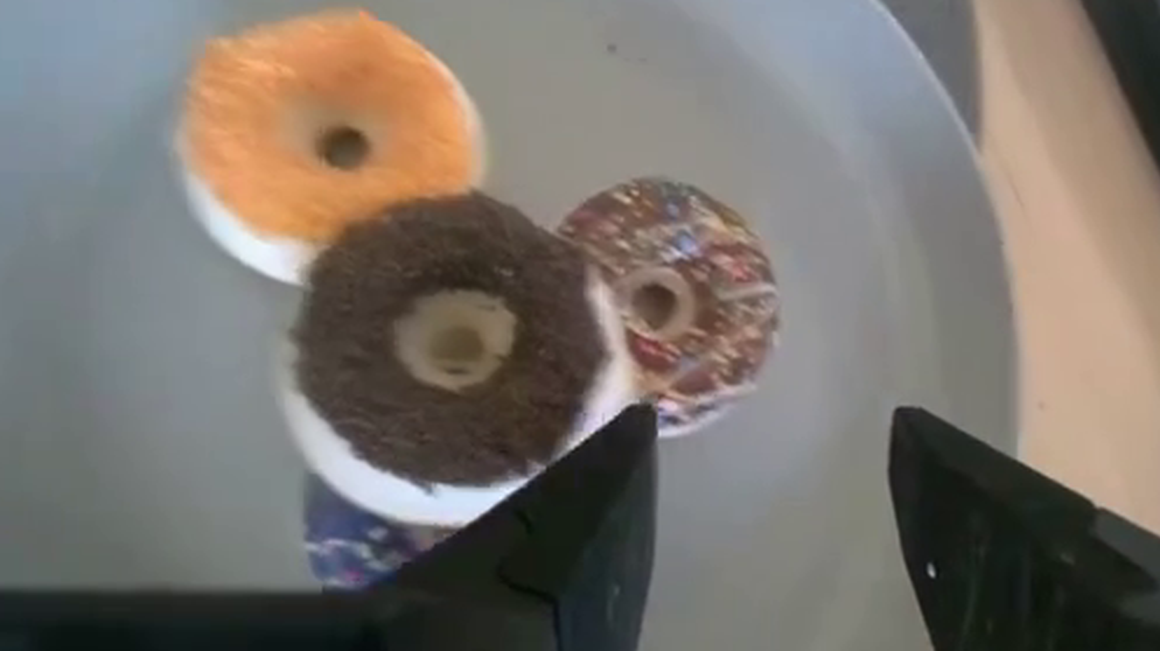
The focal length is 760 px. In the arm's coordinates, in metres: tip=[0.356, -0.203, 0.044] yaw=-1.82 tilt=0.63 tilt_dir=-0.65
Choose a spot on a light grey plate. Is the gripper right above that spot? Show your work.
Light grey plate: pixel (666, 45)
Where the gripper would land: (683, 465)
Gap right in the picture ≈ -0.006 m
Gap up in the picture ≈ 0.088 m
Picture right, in the arm's axes = (cos(yaw), sin(yaw)) = (cos(-1.82), sin(-1.82)) = (-0.247, -0.969)
Picture up, in the arm's axes = (-sin(yaw), cos(yaw)) = (0.969, -0.247)
Move = gap right × picture right + gap up × picture up = -0.006 × (-0.247, -0.969) + 0.088 × (0.969, -0.247) = (0.087, -0.016) m
Target = tip + move = (0.356, -0.203) + (0.087, -0.016) = (0.443, -0.219) m
Distance to move = √(0.087² + (-0.016)²) = 0.088 m
Lined up (within 0.02 m)? 0.088 ≥ 0.02, so no
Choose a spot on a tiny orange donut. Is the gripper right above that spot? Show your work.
Tiny orange donut: pixel (330, 131)
Where the gripper would land: (683, 465)
Gap right in the picture ≈ -0.067 m
Gap up in the picture ≈ 0.051 m
Picture right, in the arm's axes = (cos(yaw), sin(yaw)) = (cos(-1.82), sin(-1.82)) = (-0.247, -0.969)
Picture up, in the arm's axes = (-sin(yaw), cos(yaw)) = (0.969, -0.247)
Move = gap right × picture right + gap up × picture up = -0.067 × (-0.247, -0.969) + 0.051 × (0.969, -0.247) = (0.066, 0.052) m
Target = tip + move = (0.356, -0.203) + (0.066, 0.052) = (0.422, -0.151) m
Distance to move = √(0.066² + 0.052²) = 0.084 m
Lined up (within 0.02 m)? 0.084 ≥ 0.02, so no
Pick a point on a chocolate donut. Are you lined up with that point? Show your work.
Chocolate donut: pixel (673, 246)
Where the gripper would land: (683, 465)
Gap right in the picture ≈ -0.008 m
Gap up in the picture ≈ 0.038 m
Picture right, in the arm's axes = (cos(yaw), sin(yaw)) = (cos(-1.82), sin(-1.82)) = (-0.247, -0.969)
Picture up, in the arm's axes = (-sin(yaw), cos(yaw)) = (0.969, -0.247)
Move = gap right × picture right + gap up × picture up = -0.008 × (-0.247, -0.969) + 0.038 × (0.969, -0.247) = (0.039, -0.002) m
Target = tip + move = (0.356, -0.203) + (0.039, -0.002) = (0.395, -0.205) m
Distance to move = √(0.039² + (-0.002)²) = 0.039 m
Lined up (within 0.02 m)? 0.039 ≥ 0.02, so no
